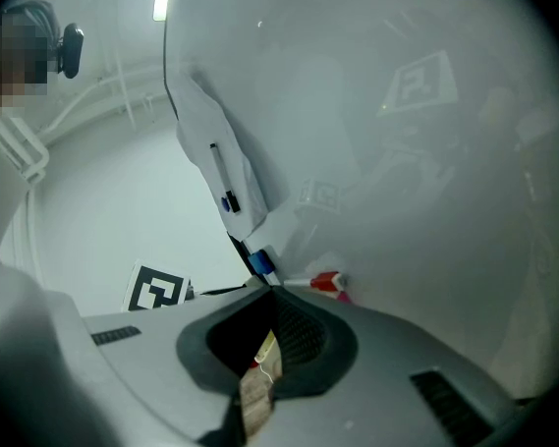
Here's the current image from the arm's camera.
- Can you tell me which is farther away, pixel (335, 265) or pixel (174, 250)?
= pixel (174, 250)
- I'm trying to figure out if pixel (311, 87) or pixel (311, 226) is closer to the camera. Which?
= pixel (311, 87)
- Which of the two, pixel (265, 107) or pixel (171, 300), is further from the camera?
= pixel (171, 300)
